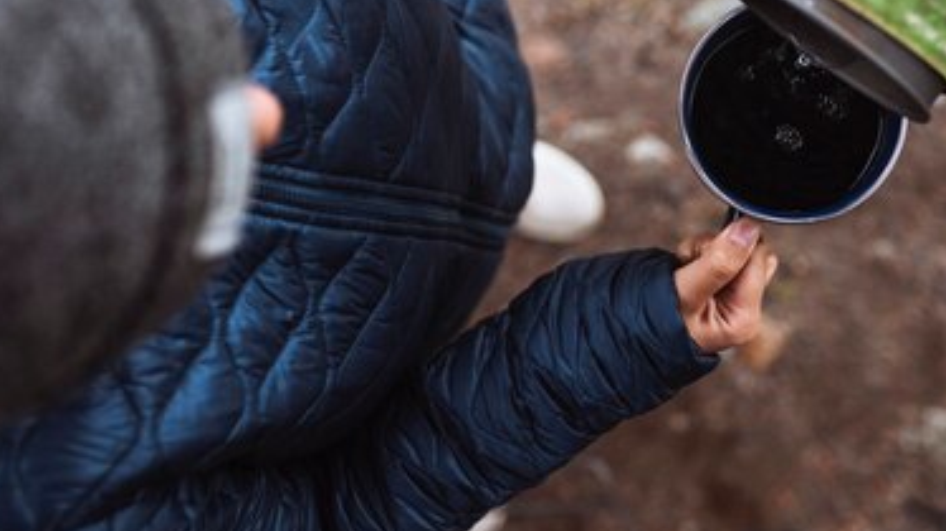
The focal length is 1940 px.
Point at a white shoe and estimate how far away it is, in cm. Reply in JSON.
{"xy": [560, 198], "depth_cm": 184.8}
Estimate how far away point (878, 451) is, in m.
1.976
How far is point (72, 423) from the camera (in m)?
1.051
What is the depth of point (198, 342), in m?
1.097
